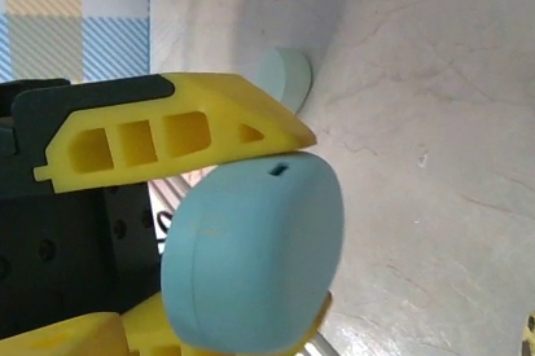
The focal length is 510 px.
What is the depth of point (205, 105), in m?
0.122
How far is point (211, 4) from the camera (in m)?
0.490
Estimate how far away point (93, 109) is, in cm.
12.3
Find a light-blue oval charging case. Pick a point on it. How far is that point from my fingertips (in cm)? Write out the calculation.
Where the fingertips would meet: pixel (323, 338), depth ≈ 9.3 cm
Light-blue oval charging case: pixel (257, 234), depth ≈ 10.4 cm
Forward = object depth - fingertip depth = 10.4 - 9.3 = 1.1 cm
Right of the fingertips ≈ -1.3 cm
Down from the fingertips ≈ -1.7 cm
Straight-line distance = sqrt(forward^2 + right^2 + down^2) = sqrt(1.1^2 + (-1.3)^2 + (-1.7)^2) = 2.4 cm
